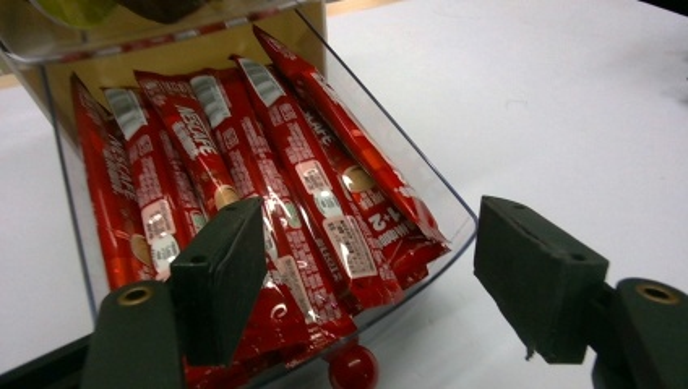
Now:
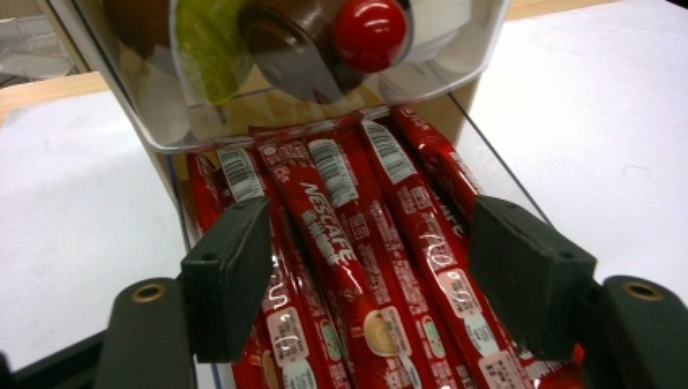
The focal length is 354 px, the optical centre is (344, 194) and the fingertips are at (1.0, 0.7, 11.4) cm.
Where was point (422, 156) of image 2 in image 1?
[291, 81]
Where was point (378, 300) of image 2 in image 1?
[245, 192]
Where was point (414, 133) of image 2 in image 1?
[284, 63]
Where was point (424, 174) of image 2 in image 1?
[293, 95]
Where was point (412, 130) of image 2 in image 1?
[282, 61]
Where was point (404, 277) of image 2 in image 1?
[268, 172]
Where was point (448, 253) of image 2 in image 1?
[306, 150]
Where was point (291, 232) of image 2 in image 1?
[170, 148]
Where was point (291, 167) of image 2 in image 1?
[169, 96]
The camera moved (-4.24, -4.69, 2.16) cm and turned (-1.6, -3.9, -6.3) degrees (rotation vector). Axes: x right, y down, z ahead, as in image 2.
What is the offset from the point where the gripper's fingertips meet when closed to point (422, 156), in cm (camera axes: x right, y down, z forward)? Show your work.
In image 1: (291, 81)
Lens distortion: small
With the camera's turn undone = (291, 81) rotated by (1.6, 3.9, 6.3) degrees = (328, 67)
Disparity in x = 328 - 422 = -94 px
Pixels from centre = 328 - 344 = -16 px
Depth = (focal length * move right - pixels from centre * move ahead) / disparity = (354 * (-4.24) - (-16) * 2.16) / (-94) = (-1500.96 - (-34.56)) / (-94) = -1466.4 / (-94) = 15.6 cm
Right of the camera = (x - centre x) * depth / focal length = (422 - 344) * 15.6 / 354 = 3.4 cm
Down from the camera = (y - centre y) * depth / focal length = (156 - 194) * 15.6 / 354 = -1.7 cm
From the fingertips = (right, down, depth) - fingertips = (3.4, -1.7, 15.6) - (1.0, 0.7, 11.4) = (2.4, -2.4, 4.2) cm
Is that point where the fingertips would close? no
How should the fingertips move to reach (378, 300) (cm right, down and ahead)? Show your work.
In image 1: (245, 192)
Lens distortion: small
With the camera's turn undone = (245, 192) rotated by (1.6, 3.9, 6.3) degrees = (272, 173)
Disparity in y = 173 - 300 = -127 px
Pixels from centre = 173 - 194 = -21 px
Depth = (focal length * move down - pixels from centre * move ahead) / disparity = (354 * (-4.69) - (-21) * 2.16) / (-127) = (-1660.26 - (-45.36)) / (-127) = -1614.9 / (-127) = 12.7 cm
Right of the camera = (x - centre x) * depth / focal length = (378 - 344) * 12.7 / 354 = 1.2 cm
Down from the camera = (y - centre y) * depth / focal length = (300 - 194) * 12.7 / 354 = 3.8 cm
From the fingertips = (right, down, depth) - fingertips = (1.2, 3.8, 12.7) - (1.0, 0.7, 11.4) = (0.2, 3.1, 1.3) cm
Is that point where the fingertips would close? no
